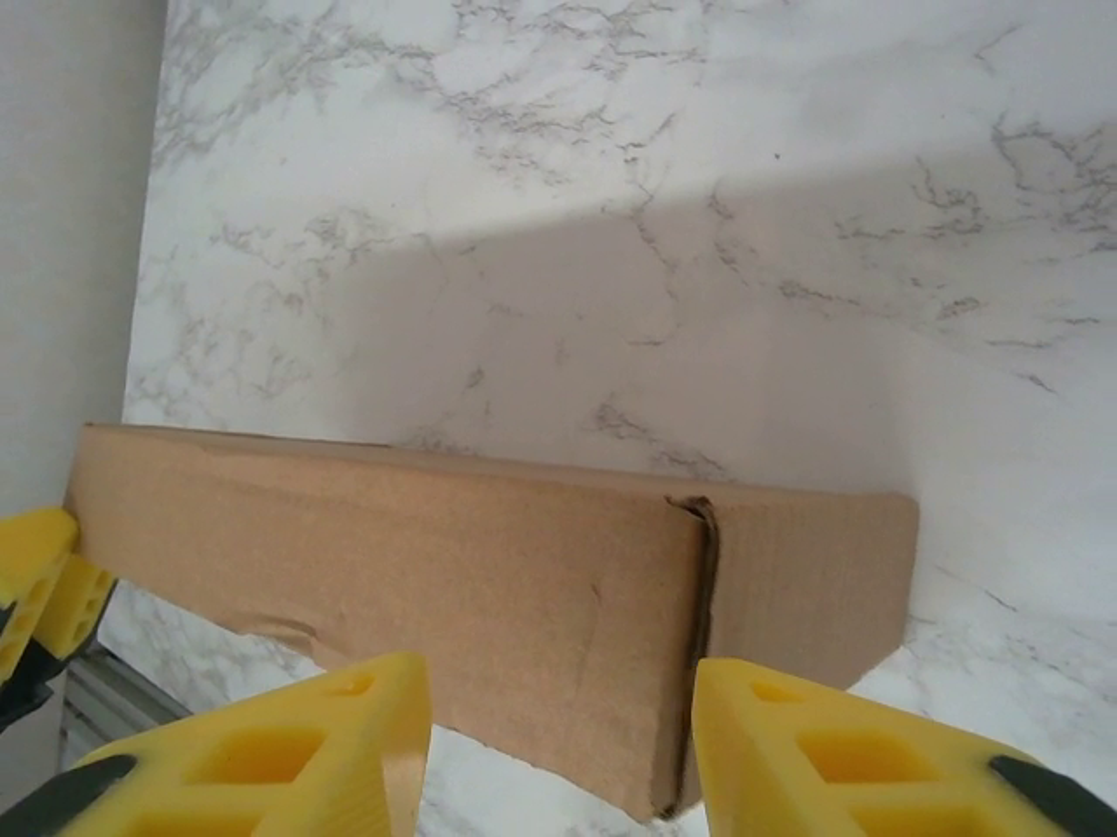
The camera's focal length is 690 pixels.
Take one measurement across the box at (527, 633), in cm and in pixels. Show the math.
Actual size ≈ 21.6 cm
Edge pixels: (166, 599), (869, 667)
Apparent size = √((869 - 166)² + (667 - 599)²) = 706 px
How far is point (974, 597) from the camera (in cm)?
22.1
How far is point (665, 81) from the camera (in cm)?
30.5
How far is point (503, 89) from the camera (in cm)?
36.7
